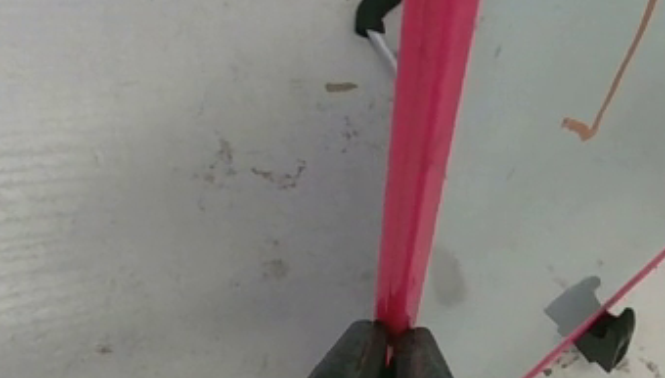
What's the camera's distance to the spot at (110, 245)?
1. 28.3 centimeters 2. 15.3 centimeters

1.

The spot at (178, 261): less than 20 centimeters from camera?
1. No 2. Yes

1.

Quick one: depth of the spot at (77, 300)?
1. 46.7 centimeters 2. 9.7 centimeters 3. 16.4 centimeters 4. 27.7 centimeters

4.

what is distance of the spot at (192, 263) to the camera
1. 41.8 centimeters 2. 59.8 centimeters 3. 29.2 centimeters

3.

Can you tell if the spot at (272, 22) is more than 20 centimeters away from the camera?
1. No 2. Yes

2.

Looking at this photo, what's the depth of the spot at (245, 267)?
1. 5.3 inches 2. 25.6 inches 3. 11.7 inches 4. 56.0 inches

3.

